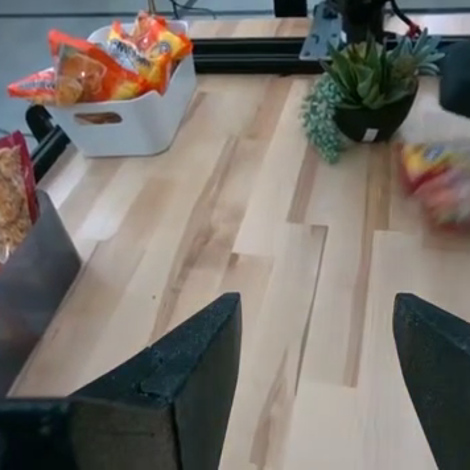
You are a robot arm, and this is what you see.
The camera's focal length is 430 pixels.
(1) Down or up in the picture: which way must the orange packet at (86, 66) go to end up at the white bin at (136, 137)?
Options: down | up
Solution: down
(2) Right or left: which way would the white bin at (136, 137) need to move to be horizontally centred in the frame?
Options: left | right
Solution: right
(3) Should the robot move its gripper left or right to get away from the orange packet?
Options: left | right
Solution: right
